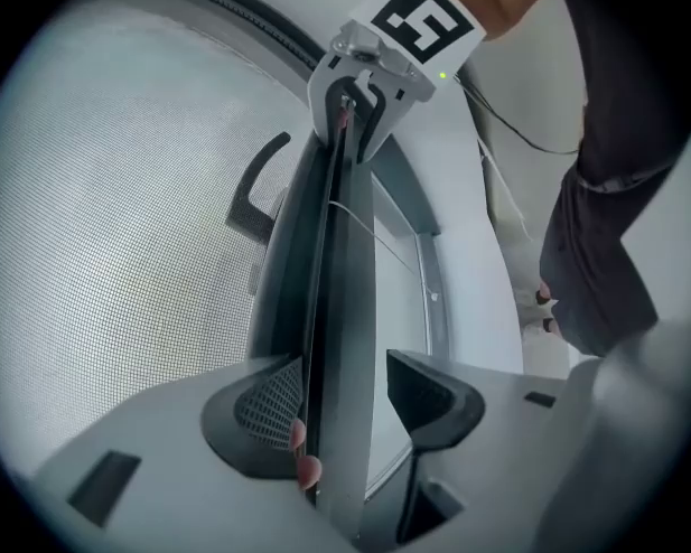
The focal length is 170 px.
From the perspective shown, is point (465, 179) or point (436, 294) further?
point (436, 294)

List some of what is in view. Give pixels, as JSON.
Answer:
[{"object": "bar", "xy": [337, 271]}]

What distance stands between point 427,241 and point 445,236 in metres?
0.10

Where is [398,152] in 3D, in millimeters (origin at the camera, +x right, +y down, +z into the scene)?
(167, -391, 451)

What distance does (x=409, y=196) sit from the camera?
0.60 m

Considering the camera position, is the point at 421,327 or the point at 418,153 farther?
the point at 421,327

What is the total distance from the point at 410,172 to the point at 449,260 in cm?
43.0

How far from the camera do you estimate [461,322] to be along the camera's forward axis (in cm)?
60.8

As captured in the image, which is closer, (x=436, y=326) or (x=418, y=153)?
(x=418, y=153)

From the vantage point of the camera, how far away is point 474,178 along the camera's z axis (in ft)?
1.59

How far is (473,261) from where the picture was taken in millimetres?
653

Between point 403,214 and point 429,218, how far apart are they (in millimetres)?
127

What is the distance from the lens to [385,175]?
525 mm

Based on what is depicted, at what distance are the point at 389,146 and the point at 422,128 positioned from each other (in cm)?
11.5

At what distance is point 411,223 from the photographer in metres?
0.73

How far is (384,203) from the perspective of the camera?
618mm

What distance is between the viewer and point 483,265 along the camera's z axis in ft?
2.05

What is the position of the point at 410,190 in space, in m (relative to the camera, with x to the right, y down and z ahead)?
(0.247, -0.325, 0.579)
